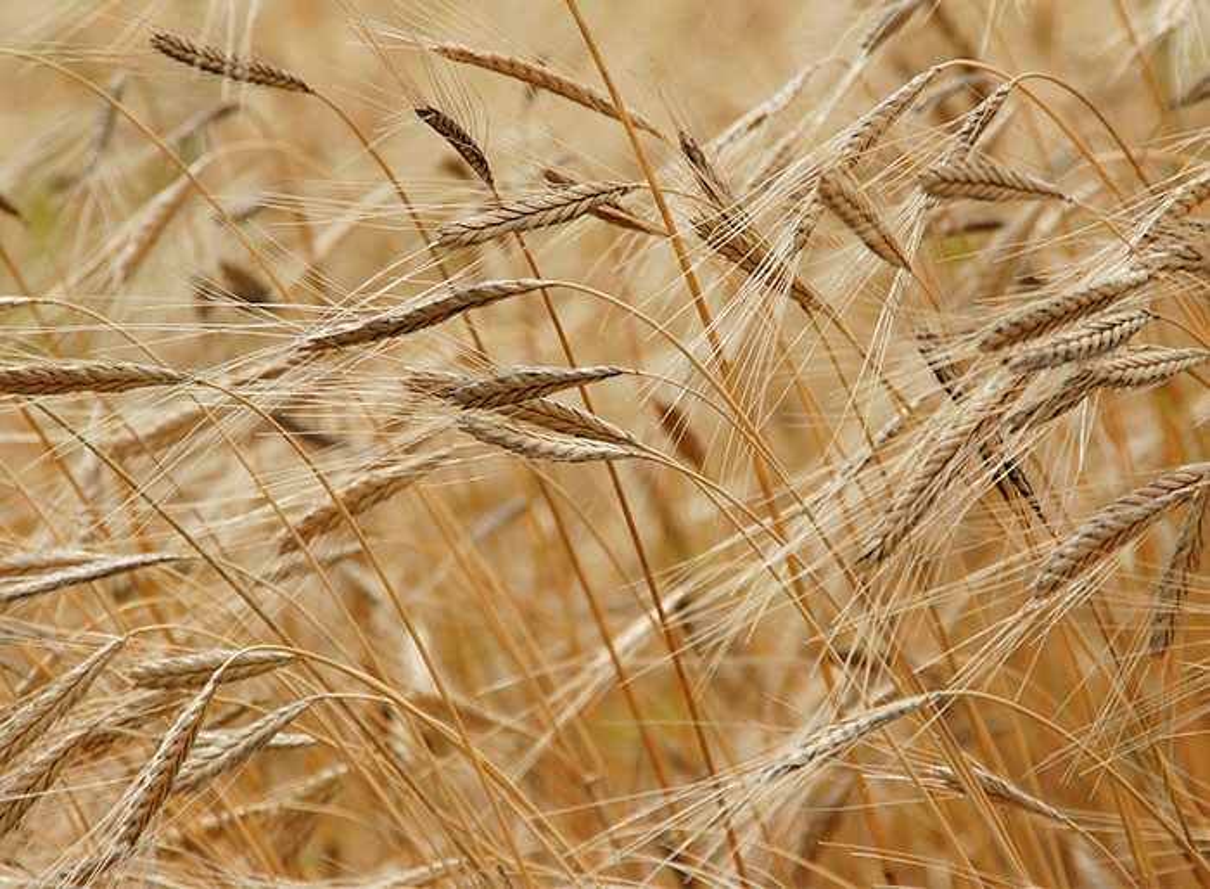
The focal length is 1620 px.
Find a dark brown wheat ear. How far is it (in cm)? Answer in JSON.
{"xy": [458, 142], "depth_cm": 57.2}
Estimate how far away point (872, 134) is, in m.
0.55
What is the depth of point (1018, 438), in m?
0.52
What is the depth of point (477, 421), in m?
0.52
